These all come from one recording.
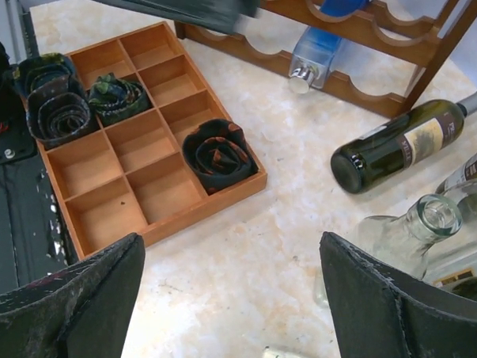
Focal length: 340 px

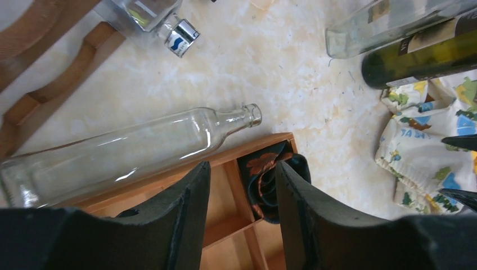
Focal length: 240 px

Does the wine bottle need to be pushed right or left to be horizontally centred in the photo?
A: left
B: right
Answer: A
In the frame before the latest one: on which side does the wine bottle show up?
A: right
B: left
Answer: A
